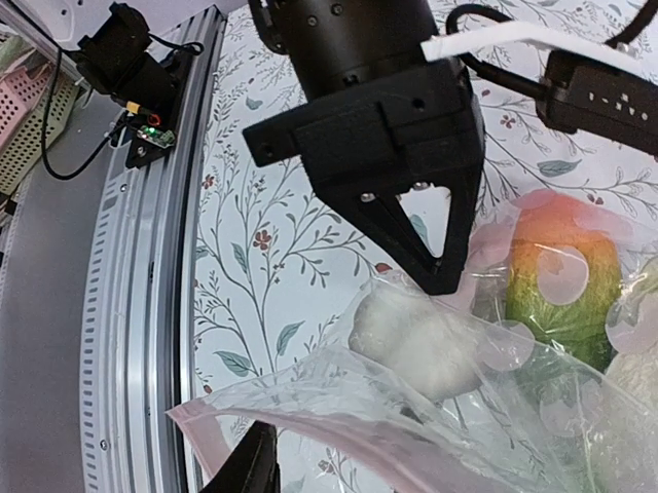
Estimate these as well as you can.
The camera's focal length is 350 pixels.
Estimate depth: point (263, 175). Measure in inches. 11.2
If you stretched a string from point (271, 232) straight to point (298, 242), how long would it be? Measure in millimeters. 25
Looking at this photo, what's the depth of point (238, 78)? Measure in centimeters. 35.1
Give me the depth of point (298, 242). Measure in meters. 0.251
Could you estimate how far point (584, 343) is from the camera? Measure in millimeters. 130
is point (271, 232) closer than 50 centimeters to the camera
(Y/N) Y
